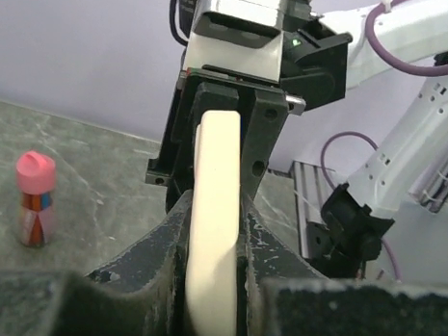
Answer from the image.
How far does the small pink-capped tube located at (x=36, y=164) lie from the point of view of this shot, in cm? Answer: It's 47.4 cm away.
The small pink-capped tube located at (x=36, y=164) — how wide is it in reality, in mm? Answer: roughly 34 mm
